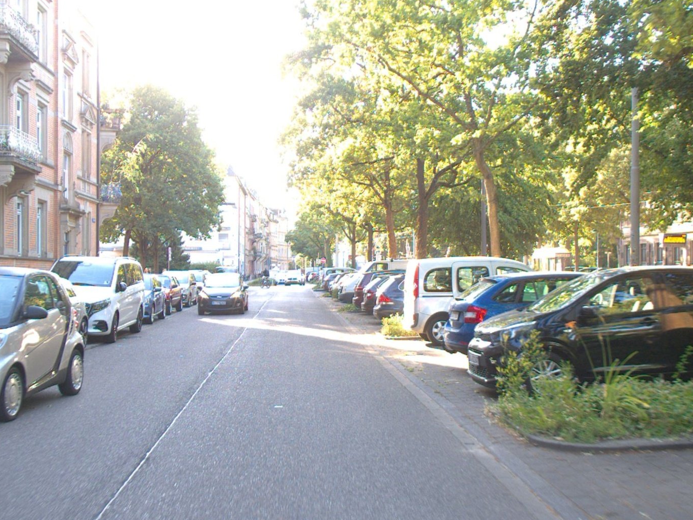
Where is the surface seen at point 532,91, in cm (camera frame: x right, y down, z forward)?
(399, -345, 1776)

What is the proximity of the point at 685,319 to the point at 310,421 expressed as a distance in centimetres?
458

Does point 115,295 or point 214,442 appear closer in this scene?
point 214,442

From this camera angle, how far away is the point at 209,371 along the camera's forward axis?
12.7 meters

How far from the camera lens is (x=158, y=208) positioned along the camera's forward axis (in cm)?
5847

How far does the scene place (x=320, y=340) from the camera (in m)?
19.0

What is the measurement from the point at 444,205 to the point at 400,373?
3844 centimetres

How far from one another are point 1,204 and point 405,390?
20888 millimetres

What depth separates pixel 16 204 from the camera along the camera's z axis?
93.6ft

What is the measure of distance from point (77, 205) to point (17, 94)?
7.36m

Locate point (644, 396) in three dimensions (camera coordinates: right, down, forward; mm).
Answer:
(2714, 1184, 7535)

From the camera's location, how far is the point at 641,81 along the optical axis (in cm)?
1865

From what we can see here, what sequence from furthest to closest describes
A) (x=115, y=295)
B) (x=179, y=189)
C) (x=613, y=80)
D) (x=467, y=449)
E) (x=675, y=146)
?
(x=179, y=189) > (x=675, y=146) > (x=613, y=80) > (x=115, y=295) > (x=467, y=449)

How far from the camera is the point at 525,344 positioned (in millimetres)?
8942

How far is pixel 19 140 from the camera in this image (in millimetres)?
25561

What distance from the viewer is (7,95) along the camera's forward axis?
89.8 ft

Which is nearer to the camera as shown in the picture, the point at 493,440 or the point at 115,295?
the point at 493,440

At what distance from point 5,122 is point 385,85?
43.3 feet

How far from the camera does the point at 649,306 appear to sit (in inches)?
404

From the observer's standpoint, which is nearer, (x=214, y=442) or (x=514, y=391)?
(x=214, y=442)

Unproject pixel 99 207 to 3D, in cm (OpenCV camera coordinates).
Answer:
(-1238, -250, 4053)

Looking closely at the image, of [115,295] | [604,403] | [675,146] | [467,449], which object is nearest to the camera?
[467,449]

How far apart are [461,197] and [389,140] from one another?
83.8 feet
